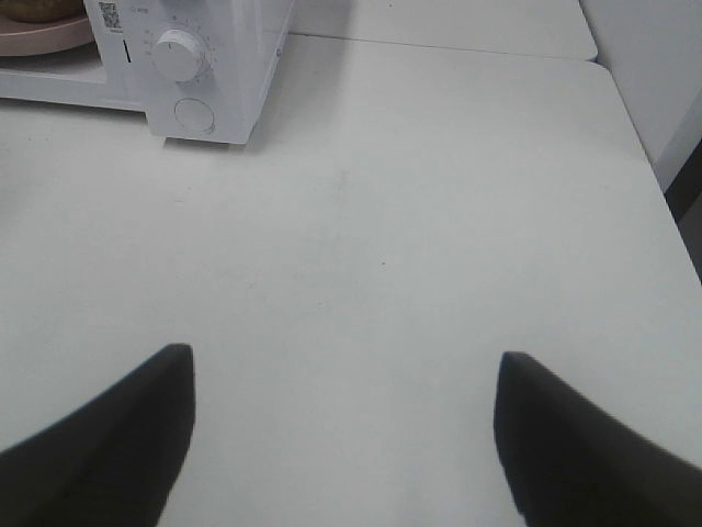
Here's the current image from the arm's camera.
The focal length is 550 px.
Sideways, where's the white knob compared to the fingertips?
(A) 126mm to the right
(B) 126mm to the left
(B) 126mm to the left

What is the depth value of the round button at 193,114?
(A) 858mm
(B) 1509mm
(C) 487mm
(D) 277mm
(C) 487mm

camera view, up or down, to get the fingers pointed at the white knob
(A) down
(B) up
(B) up

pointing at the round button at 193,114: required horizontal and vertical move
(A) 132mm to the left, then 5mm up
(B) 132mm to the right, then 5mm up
(A) 132mm to the left, then 5mm up

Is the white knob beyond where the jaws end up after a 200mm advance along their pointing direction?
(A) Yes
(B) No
(A) Yes

